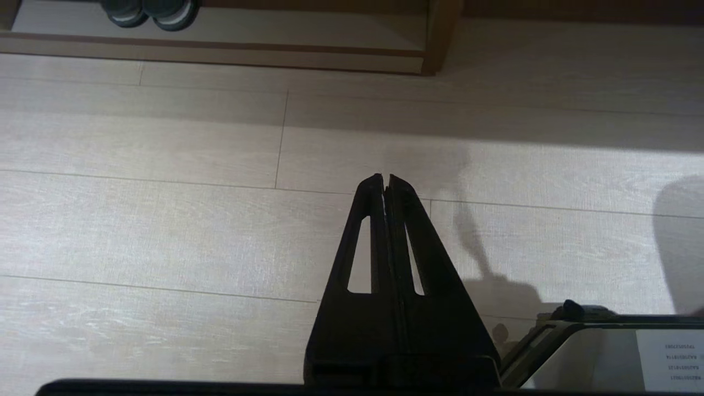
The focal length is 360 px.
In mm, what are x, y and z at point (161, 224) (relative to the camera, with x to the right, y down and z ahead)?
(-359, 45, 667)

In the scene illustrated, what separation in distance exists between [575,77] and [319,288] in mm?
635

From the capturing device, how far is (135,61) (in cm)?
73.6

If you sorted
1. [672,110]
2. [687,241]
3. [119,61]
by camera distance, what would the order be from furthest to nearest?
1. [119,61]
2. [672,110]
3. [687,241]

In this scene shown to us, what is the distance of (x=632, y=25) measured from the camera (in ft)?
2.335

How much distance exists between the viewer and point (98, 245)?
662 mm

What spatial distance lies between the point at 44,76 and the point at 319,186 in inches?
24.73

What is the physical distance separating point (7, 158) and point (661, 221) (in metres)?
1.244

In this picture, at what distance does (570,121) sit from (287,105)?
54.5cm

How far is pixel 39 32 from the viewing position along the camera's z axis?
2.218 ft

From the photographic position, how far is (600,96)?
0.685 m

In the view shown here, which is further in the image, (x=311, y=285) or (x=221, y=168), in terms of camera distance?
(x=221, y=168)

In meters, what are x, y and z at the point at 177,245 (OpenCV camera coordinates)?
(-0.324, 0.082, 0.657)

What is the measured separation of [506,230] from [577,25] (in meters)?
0.451

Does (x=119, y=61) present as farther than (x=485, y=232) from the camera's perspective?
Yes

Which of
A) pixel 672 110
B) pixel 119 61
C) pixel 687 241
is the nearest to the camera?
pixel 687 241

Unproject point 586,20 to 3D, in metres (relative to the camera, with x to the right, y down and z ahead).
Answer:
(0.471, -0.365, 0.719)

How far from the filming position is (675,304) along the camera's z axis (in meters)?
0.603

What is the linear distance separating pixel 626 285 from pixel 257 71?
0.790 metres

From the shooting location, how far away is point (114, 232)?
0.667m

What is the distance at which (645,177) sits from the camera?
65.0 centimetres

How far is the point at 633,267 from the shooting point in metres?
0.619

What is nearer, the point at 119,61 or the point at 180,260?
the point at 180,260
